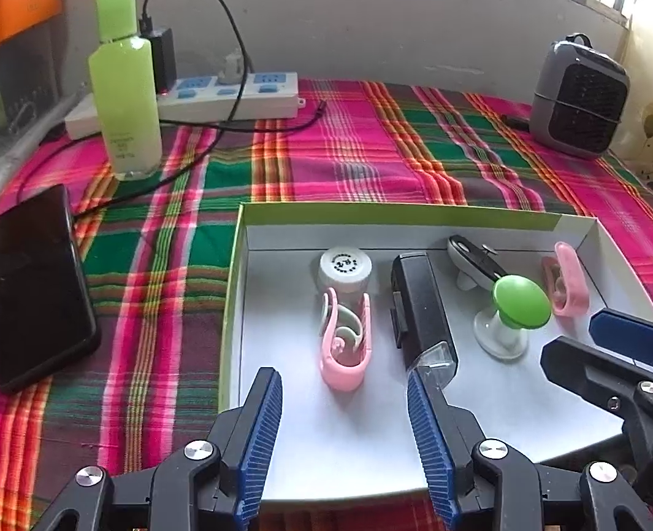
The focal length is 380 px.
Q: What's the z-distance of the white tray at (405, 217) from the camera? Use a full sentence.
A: The depth of the white tray at (405, 217) is 20.9 cm.
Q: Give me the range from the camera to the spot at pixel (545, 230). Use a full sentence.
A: In camera coordinates, the spot at pixel (545, 230) has a depth of 22.3 cm.
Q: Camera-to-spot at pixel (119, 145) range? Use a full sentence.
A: The spot at pixel (119, 145) appears at a camera distance of 24.6 cm.
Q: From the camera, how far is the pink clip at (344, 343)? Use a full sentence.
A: The pink clip at (344, 343) appears at a camera distance of 16.8 cm.
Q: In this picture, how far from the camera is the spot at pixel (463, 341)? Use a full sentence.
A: Relative to the camera, the spot at pixel (463, 341) sits at a depth of 18.5 cm.
